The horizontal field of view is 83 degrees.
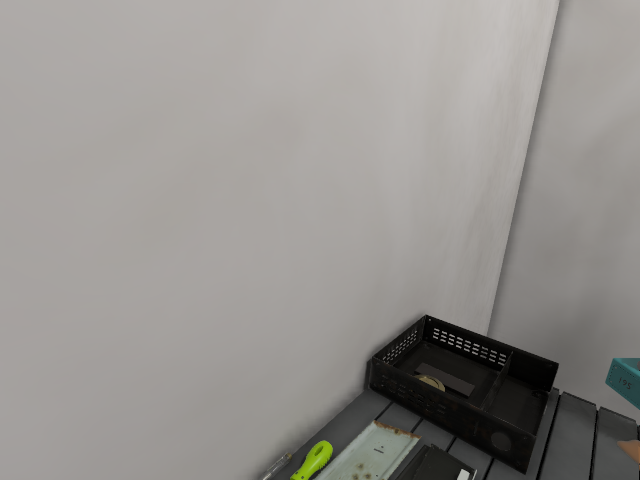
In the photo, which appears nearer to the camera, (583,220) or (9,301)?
(9,301)

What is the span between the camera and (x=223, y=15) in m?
0.306

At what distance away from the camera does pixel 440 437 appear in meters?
0.587

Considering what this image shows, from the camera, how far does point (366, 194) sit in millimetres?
548

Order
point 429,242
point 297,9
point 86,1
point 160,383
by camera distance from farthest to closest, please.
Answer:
point 429,242
point 297,9
point 160,383
point 86,1

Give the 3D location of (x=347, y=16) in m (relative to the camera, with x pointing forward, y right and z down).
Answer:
(0.426, 0.032, -0.264)

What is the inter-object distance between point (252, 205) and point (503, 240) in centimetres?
128.5

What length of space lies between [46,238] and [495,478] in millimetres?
624

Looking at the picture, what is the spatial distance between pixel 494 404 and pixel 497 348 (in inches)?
5.16

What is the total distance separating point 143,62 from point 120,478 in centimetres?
36.0

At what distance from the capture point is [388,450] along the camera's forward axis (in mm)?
555

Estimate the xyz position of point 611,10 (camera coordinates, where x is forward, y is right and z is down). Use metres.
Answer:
(1.145, 0.926, -0.729)

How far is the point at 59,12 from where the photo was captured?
223 mm

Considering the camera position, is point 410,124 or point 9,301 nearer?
point 9,301

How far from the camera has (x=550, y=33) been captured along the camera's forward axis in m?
1.226

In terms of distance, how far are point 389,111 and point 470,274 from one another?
29.63 inches

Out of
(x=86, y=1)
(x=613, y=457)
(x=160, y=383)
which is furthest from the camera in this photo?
(x=613, y=457)

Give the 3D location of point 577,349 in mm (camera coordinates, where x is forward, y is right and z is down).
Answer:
(1364, 974, 414)

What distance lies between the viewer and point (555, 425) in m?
0.630

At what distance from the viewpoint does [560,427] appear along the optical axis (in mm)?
627

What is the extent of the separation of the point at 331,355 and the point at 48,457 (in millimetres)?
376

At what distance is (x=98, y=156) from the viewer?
0.258 m

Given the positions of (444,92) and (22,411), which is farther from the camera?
(444,92)
